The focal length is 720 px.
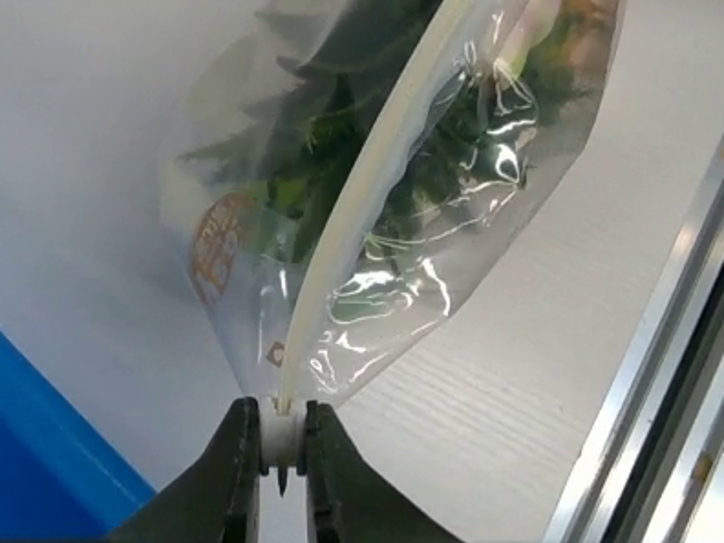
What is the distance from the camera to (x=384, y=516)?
8.5 centimetres

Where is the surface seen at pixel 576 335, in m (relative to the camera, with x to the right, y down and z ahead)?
(0.105, 0.032, 0.359)

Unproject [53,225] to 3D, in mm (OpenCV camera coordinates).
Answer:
(-147, -22, 331)

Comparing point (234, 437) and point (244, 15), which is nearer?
point (234, 437)

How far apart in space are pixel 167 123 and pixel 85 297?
0.094 m

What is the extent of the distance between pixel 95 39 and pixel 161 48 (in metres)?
0.033

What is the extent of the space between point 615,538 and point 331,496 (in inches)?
11.75

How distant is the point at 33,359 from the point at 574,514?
0.266m

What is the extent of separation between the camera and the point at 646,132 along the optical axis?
0.386 metres

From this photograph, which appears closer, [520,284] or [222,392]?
[222,392]

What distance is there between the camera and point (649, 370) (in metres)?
0.361

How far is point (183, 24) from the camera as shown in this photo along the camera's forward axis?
36.0 cm

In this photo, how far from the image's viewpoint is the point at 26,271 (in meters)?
0.325

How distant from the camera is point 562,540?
1.108 feet

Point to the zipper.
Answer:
(392, 167)

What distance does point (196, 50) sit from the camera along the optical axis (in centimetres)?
35.8

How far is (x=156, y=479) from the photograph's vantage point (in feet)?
1.033

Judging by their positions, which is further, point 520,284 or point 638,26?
point 638,26
